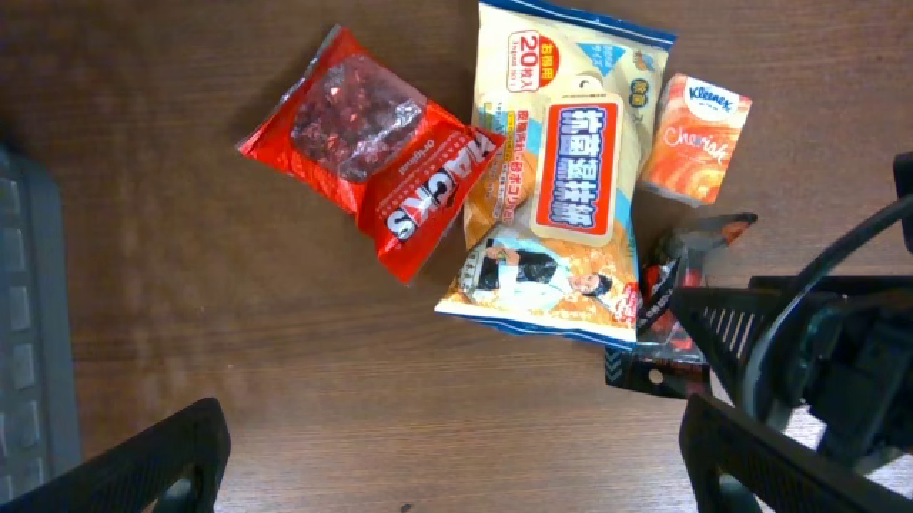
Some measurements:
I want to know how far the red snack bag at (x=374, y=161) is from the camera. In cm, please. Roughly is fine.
31

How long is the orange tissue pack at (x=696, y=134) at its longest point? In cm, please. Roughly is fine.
8

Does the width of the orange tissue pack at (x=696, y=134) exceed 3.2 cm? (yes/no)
Yes.

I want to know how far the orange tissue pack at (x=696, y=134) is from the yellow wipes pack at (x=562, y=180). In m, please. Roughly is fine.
0.10

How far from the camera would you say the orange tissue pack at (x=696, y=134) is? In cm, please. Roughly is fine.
30

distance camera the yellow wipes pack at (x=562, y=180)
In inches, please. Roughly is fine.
12

